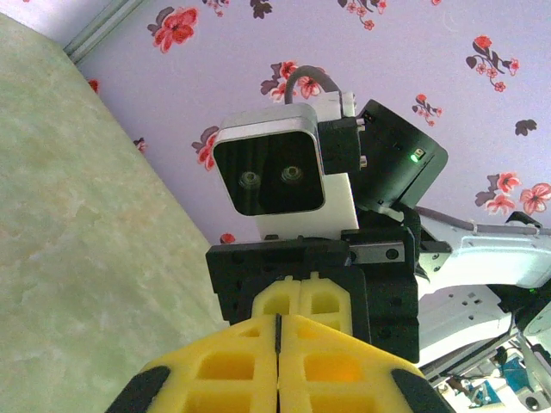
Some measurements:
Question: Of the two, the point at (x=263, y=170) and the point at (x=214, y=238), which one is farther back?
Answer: the point at (x=214, y=238)

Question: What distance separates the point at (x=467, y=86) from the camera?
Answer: roughly 68.9 cm

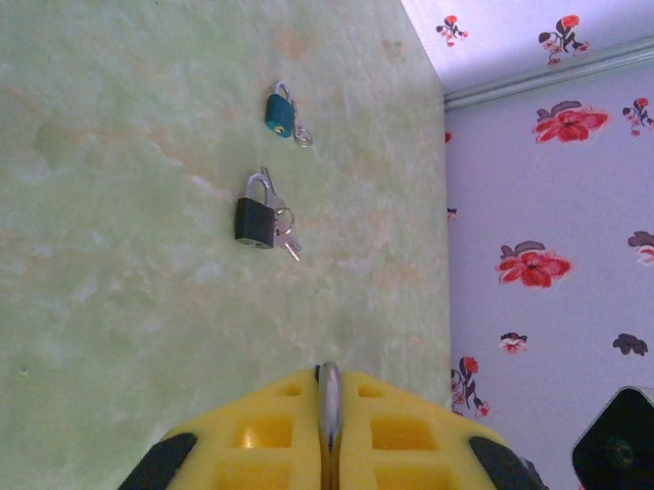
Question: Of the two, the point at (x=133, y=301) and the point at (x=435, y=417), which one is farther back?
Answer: the point at (x=133, y=301)

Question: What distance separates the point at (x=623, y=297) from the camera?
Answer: roughly 63.1 cm

